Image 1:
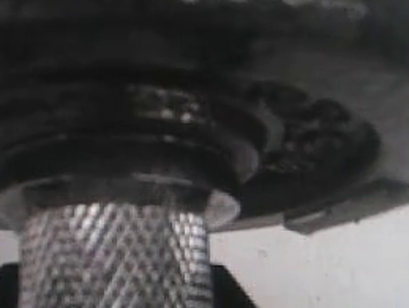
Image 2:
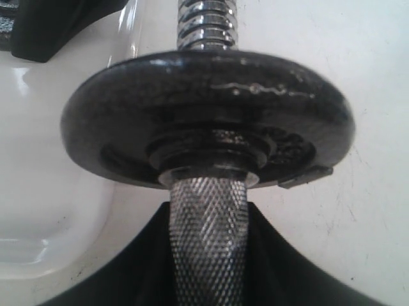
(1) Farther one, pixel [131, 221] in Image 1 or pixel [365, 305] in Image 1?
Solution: Pixel [365, 305] in Image 1
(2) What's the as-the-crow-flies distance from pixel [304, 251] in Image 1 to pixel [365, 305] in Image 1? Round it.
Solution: Around 2 cm
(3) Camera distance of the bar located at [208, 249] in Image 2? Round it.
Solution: Around 8 cm
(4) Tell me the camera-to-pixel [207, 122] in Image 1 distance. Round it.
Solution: Around 8 cm
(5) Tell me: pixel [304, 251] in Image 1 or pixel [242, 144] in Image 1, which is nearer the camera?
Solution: Pixel [242, 144] in Image 1
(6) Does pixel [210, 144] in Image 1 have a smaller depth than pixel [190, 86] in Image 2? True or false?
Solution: False
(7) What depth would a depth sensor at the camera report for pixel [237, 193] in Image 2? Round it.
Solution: Around 8 cm
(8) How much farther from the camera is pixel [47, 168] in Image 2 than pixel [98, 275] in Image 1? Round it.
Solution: 10 cm
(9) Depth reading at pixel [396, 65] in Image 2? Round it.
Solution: Around 26 cm
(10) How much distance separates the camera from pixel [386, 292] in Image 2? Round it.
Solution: Around 17 cm
